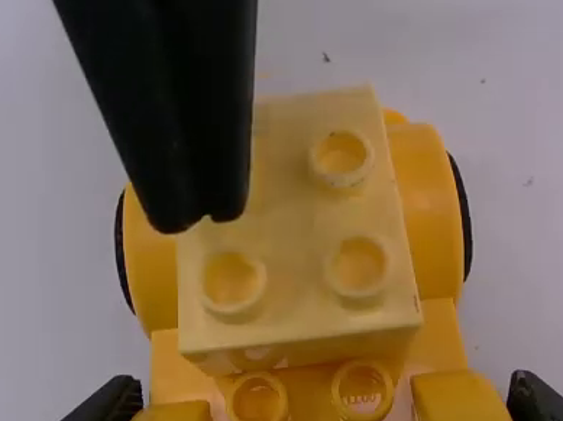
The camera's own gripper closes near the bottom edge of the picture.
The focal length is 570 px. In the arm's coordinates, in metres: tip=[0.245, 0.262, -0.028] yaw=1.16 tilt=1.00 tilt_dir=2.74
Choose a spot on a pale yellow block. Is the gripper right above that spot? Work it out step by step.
Pale yellow block: at (288, 261)
Where the gripper would land: (322, 408)
Gap right in the image ≈ -0.004 m
Gap up in the image ≈ 0.014 m
Image right, in the arm's axes = (cos(yaw), sin(yaw)) = (cos(1.16), sin(1.16)) = (0.399, 0.917)
Image up, in the arm's axes = (-sin(yaw), cos(yaw)) = (-0.917, 0.399)
Move = gap right × image right + gap up × image up = -0.004 × (0.399, 0.917) + 0.014 × (-0.917, 0.399) = (-0.014, 0.002) m
Target = tip + move = (0.245, 0.262) + (-0.014, 0.002) = (0.231, 0.264) m
Distance to move = √((-0.014)² + 0.002²) = 0.014 m
Lined up (within 0.02 m)? 0.014 < 0.02, so yes
